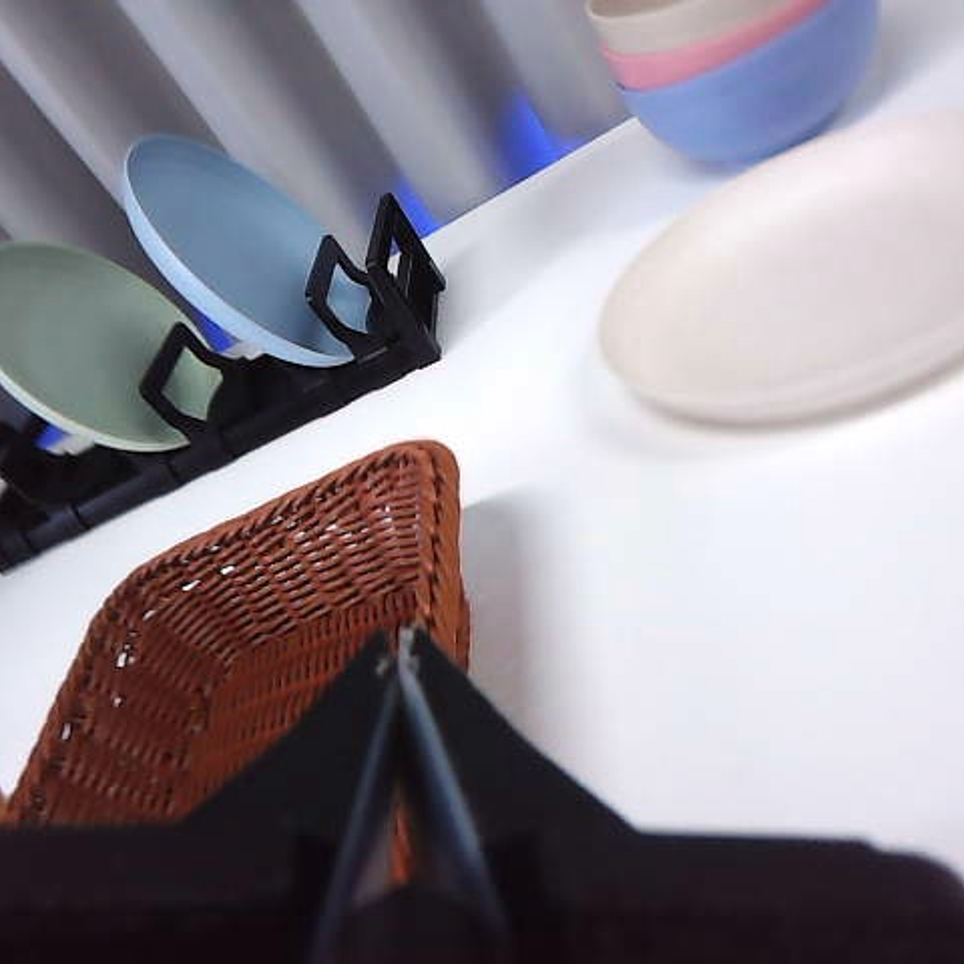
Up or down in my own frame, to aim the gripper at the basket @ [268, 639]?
Down.
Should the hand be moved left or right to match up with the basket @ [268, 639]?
Left.
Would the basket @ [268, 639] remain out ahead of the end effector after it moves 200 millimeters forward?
Yes.
